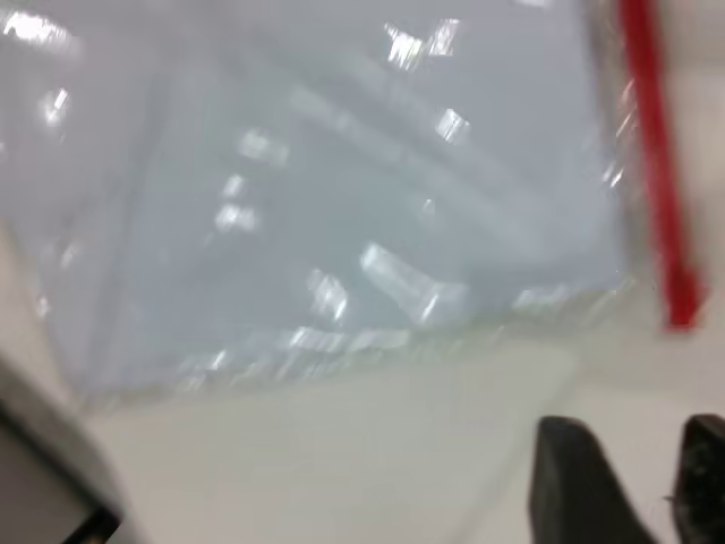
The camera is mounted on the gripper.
Along the camera's viewing axis, the strip at (657, 170) is 20.0 centimetres out.
Along the camera's viewing axis, the bag at (340, 192) is 22.8 centimetres out.
Along the camera's viewing axis, the spot at (314, 178) is 22.9 centimetres out.
Along the camera's viewing axis, the spot at (363, 238) is 23.1 centimetres out.
